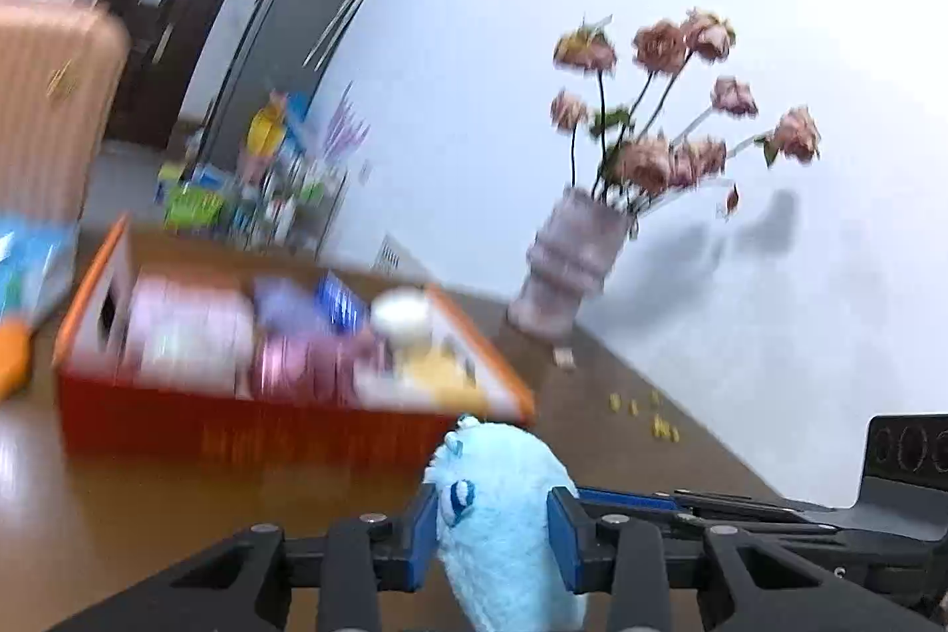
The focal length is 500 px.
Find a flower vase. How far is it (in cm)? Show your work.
Position in the image: (574, 251)
Opposite edges: (530, 249), (602, 285)
Size in pixels = sqrt((602 - 530)^2 + (285 - 249)^2) = 80 px
Real size: about 12.8 cm
Distance from the camera = focal length * real size / size in pixels = 500 * 12.8 / 80 = 80.0 cm
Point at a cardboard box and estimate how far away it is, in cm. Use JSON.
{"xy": [108, 413], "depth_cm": 20.1}
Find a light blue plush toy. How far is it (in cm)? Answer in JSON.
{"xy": [493, 476], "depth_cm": 14.8}
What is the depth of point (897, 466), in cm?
16.7
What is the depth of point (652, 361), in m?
0.893
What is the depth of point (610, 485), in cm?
48.2
